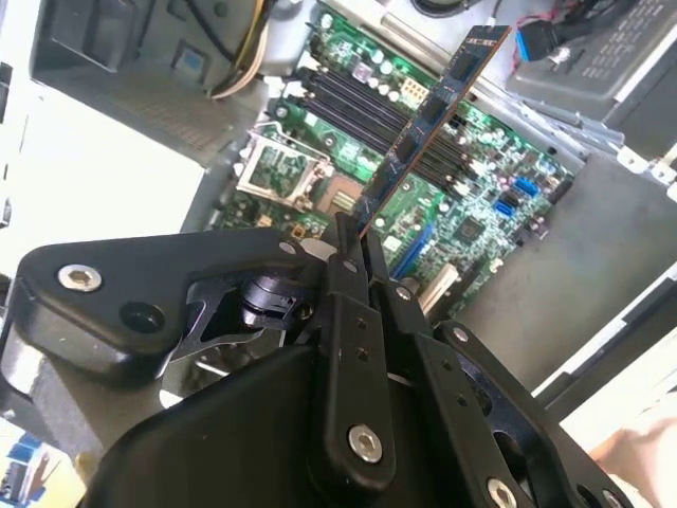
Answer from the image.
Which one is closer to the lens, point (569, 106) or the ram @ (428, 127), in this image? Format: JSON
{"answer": "ram @ (428, 127)"}
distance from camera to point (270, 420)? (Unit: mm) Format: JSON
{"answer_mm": 67}
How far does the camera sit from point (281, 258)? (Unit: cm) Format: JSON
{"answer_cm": 10.8}
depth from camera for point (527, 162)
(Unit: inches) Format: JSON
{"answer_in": 13.5}
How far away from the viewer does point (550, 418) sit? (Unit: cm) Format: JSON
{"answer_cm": 9.6}
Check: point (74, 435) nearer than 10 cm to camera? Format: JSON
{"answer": true}
